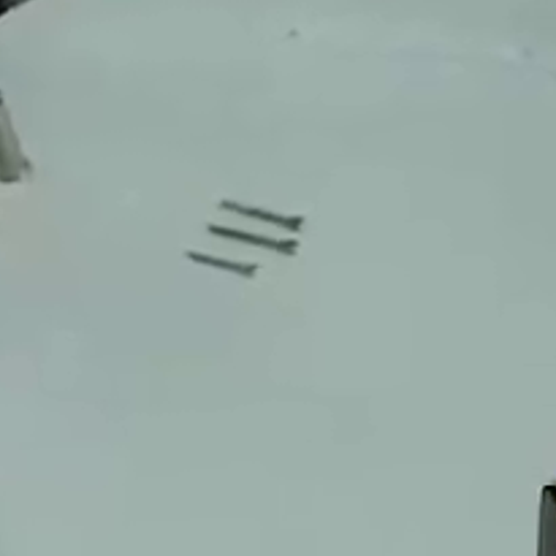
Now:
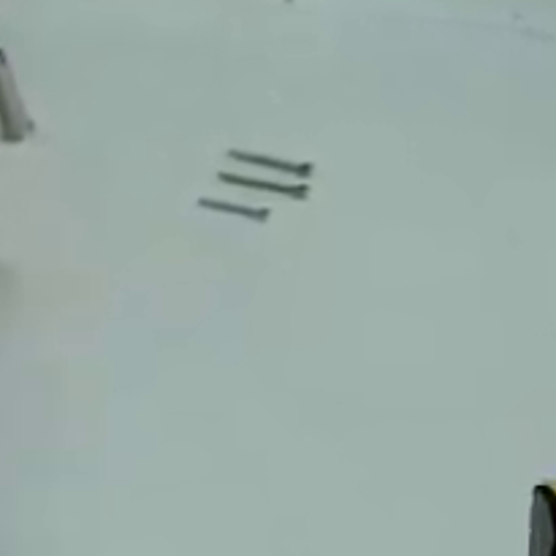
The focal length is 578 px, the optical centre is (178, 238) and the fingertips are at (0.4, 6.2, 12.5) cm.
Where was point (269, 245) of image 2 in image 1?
[260, 296]
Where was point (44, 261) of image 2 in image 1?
[34, 311]
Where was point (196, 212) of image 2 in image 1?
[186, 265]
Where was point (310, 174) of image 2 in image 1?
[301, 229]
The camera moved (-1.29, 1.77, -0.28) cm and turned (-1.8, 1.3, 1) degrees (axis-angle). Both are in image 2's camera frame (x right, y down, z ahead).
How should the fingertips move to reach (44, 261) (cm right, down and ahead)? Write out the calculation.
In image 1: (34, 311)
Lens distortion: small
Without the rotation = (34, 311) rotated by (1.8, -1.3, -1) degrees = (22, 296)
Parallax in y = 296 - 261 = 35 px
Pixels from centre = 296 - 238 = 58 px
Depth = (focal length * move down - pixels from centre * move ahead) / parallax = (578 * 1.77 - 58 * (-0.28)) / 35 = (1023.06 - (-16.24)) / 35 = 1039.3 / 35 = 29.7 cm
Right of the camera = (x - centre x) * depth / focal length = (44 - 178) * 29.7 / 578 = -6.9 cm
Down from the camera = (y - centre y) * depth / focal length = (261 - 238) * 29.7 / 578 = 1.2 cm
From the fingertips = (right, down, depth) - fingertips = (-6.9, 1.2, 29.7) - (0.4, 6.2, 12.5) = (-7.3, -5.0, 17.2) cm
Between the fingers? no
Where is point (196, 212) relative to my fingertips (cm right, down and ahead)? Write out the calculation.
In image 1: (186, 265)
Lens distortion: small
Without the rotation = (186, 265) rotated by (1.8, -1.3, -1) degrees = (173, 247)
Parallax in y = 247 - 212 = 35 px
Pixels from centre = 247 - 238 = 9 px
Depth = (focal length * move down - pixels from centre * move ahead) / parallax = (578 * 1.77 - 9 * (-0.28)) / 35 = (1023.06 - (-2.52)) / 35 = 1025.58 / 35 = 29.3 cm
Right of the camera = (x - centre x) * depth / focal length = (196 - 178) * 29.3 / 578 = 0.9 cm
Down from the camera = (y - centre y) * depth / focal length = (212 - 238) * 29.3 / 578 = -1.3 cm
From the fingertips = (right, down, depth) - fingertips = (0.9, -1.3, 29.3) - (0.4, 6.2, 12.5) = (0.5, -7.5, 16.8) cm
Between the fingers? no
